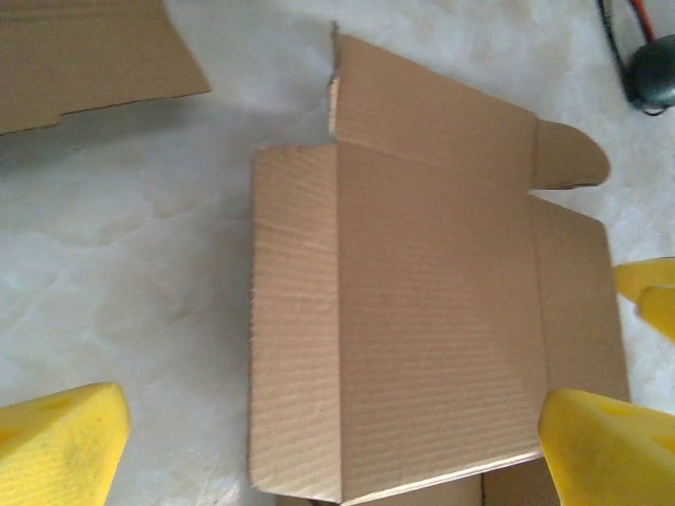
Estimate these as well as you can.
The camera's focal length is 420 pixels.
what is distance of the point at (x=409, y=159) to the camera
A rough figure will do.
Around 0.20 m.
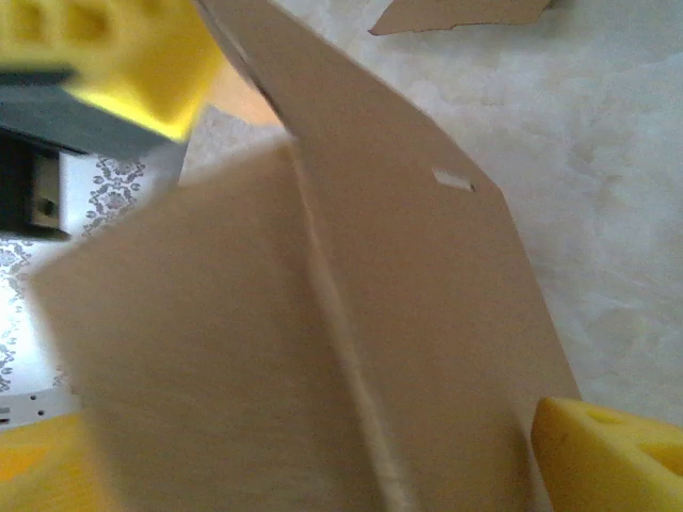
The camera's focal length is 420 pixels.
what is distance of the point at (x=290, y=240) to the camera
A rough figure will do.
Around 0.07 m.
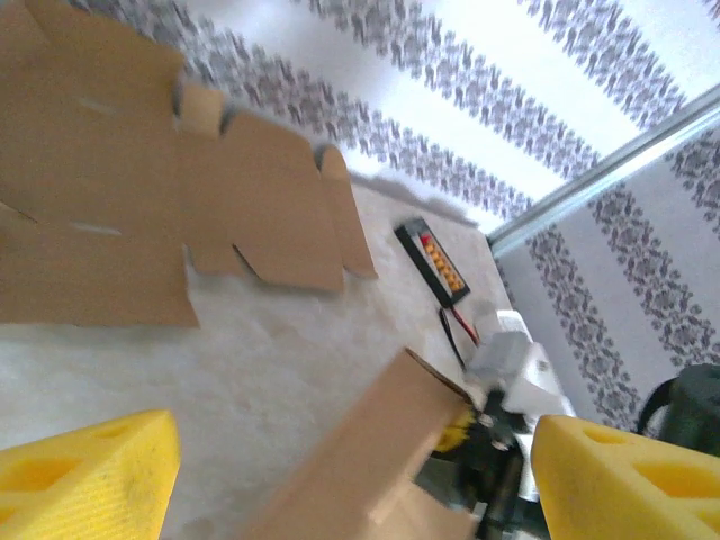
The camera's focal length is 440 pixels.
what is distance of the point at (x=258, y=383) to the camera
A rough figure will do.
Around 0.41 m.
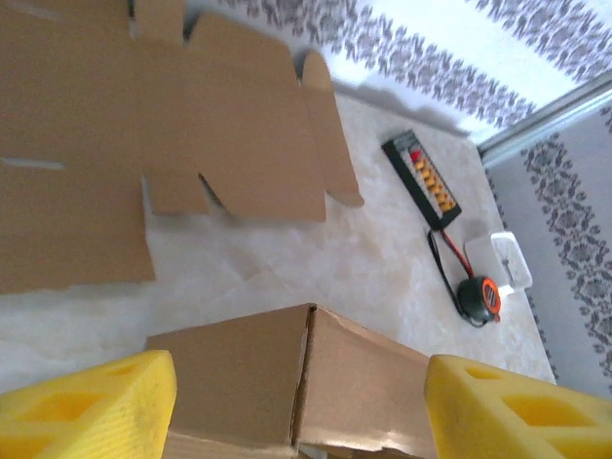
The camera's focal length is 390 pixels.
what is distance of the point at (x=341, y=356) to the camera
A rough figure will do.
Around 0.15 m.
